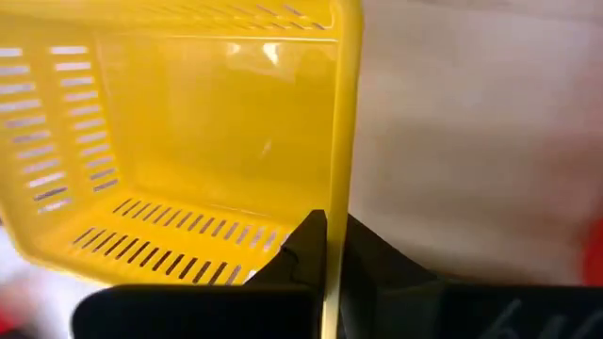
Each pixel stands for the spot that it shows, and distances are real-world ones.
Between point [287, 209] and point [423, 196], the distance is 8.3 centimetres.
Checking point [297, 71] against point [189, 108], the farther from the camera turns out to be point [189, 108].
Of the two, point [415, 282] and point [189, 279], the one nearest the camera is point [415, 282].
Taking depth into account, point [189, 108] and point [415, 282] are 17.6 centimetres apart.
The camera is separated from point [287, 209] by 19.8 centimetres.
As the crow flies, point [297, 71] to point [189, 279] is 12.4 centimetres.
